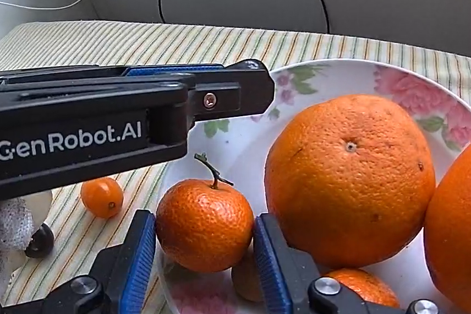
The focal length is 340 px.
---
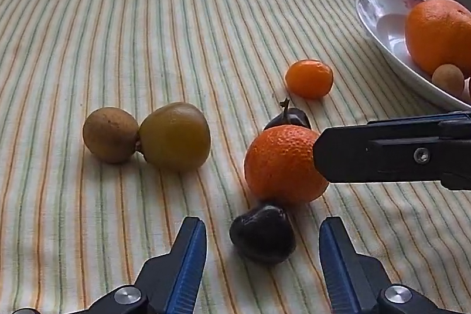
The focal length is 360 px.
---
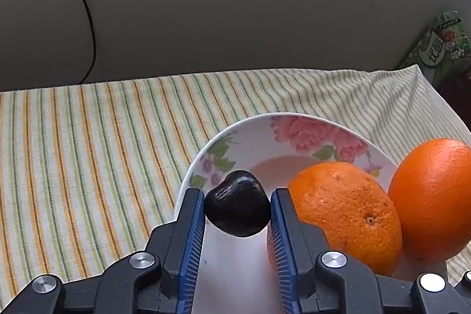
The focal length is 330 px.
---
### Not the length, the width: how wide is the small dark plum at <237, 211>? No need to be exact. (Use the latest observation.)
Around 2 cm across.

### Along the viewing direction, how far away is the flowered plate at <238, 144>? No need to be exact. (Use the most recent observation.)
Depth: 18 cm.

